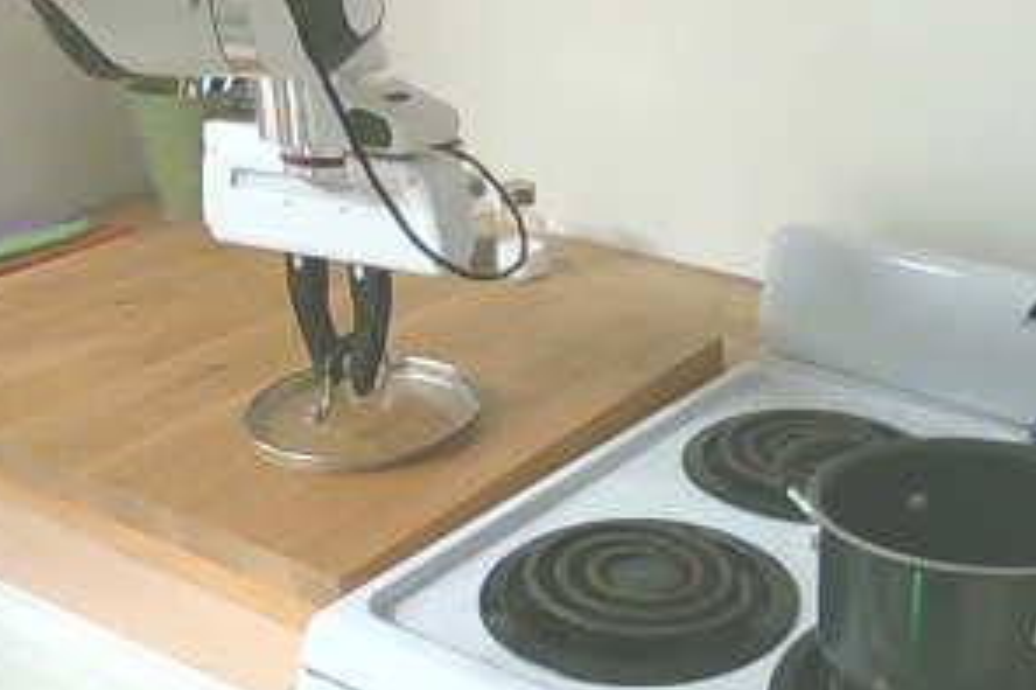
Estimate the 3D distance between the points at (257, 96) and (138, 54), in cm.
10.6
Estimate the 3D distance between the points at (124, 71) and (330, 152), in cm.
13.3
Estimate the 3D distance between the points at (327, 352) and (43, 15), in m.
0.291
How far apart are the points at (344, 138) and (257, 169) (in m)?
0.098
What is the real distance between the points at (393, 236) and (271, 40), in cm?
16.2
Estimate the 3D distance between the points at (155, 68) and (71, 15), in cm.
5.1
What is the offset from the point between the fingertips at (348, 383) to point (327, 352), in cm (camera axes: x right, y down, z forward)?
-1.3, -2.2, -0.6
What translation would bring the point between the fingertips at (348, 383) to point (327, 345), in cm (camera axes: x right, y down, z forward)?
-1.3, -2.6, -0.7
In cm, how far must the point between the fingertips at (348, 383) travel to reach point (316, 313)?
5.4
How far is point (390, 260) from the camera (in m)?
0.899
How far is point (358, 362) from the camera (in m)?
0.952
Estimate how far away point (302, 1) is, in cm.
74.3
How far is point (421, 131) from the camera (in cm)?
85.4
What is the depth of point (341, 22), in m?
0.765
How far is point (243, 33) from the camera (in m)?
0.752
